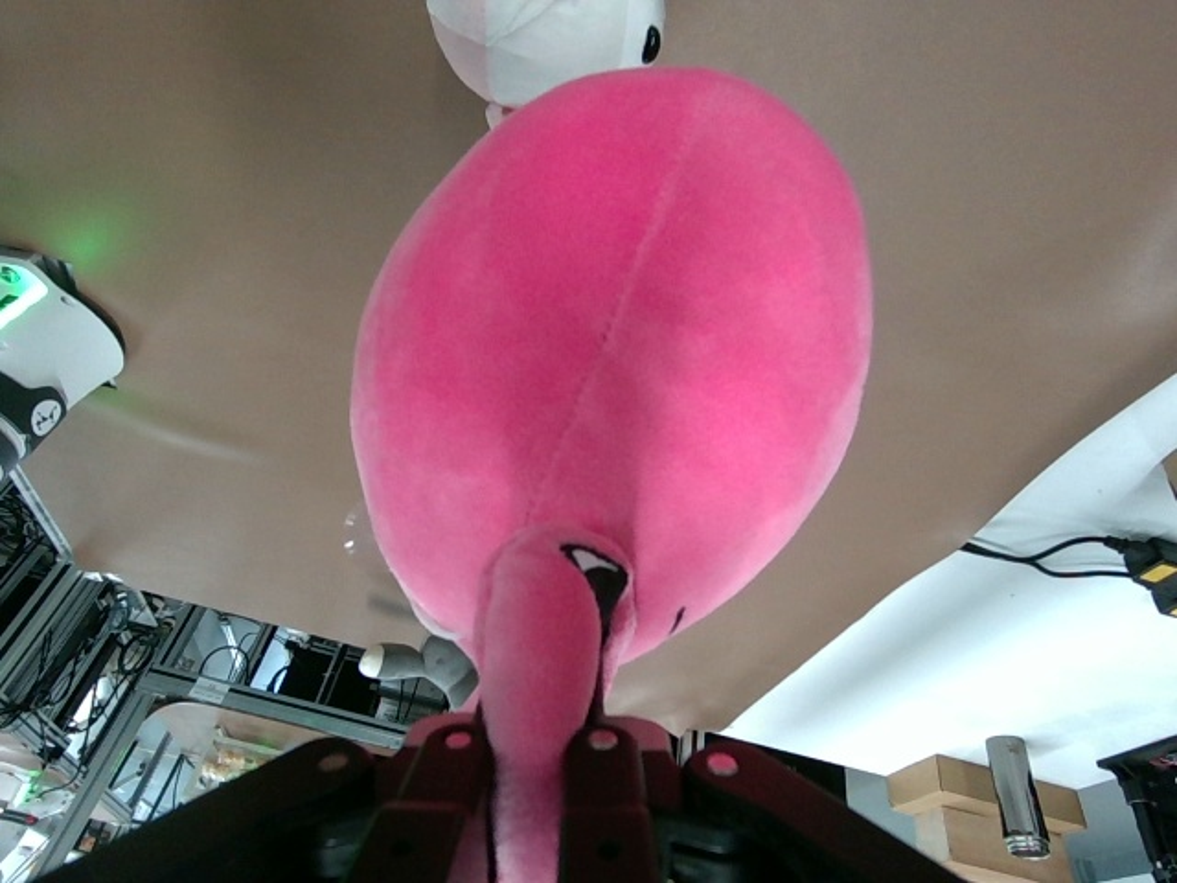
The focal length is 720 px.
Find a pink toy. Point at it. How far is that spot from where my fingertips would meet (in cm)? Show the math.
Where the fingertips would meet: pixel (548, 718), depth: about 16.4 cm
Pink toy: pixel (611, 359), depth: about 17.2 cm
Ahead = object depth - fingertip depth = 17.2 - 16.4 = 0.8 cm
Right of the fingertips: about 1.5 cm
Down from the fingertips: about -8.4 cm
Straight-line distance = sqrt(ahead^2 + right^2 + down^2) = sqrt(0.8^2 + 1.5^2 + (-8.4)^2) = 8.6 cm
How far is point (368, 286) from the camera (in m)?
0.628
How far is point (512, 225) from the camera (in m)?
0.178
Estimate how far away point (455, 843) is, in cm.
8.9
